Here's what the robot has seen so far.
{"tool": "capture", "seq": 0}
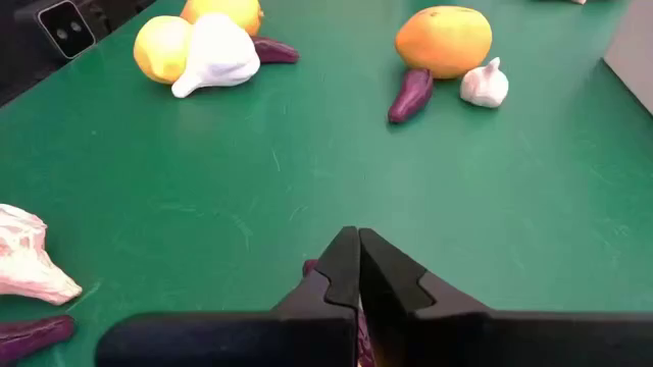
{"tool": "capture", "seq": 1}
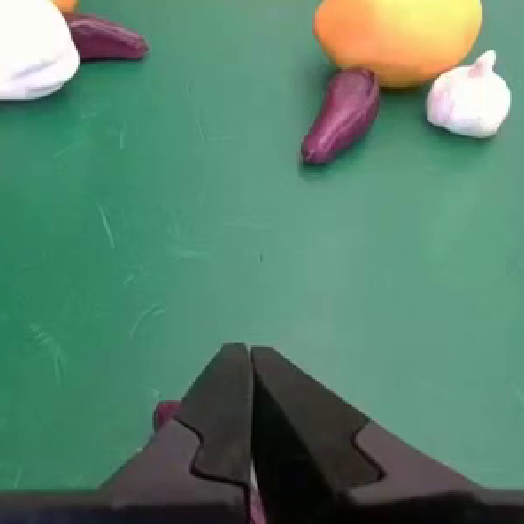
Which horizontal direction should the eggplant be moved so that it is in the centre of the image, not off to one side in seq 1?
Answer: left
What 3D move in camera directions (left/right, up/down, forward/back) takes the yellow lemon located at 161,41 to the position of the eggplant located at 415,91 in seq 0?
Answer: right by 0.196m, down by 0.041m, back by 0.006m
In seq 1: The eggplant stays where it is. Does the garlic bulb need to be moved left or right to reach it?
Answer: left
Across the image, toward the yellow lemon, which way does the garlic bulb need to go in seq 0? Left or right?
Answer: left
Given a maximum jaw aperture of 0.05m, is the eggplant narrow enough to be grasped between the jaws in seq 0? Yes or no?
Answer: yes
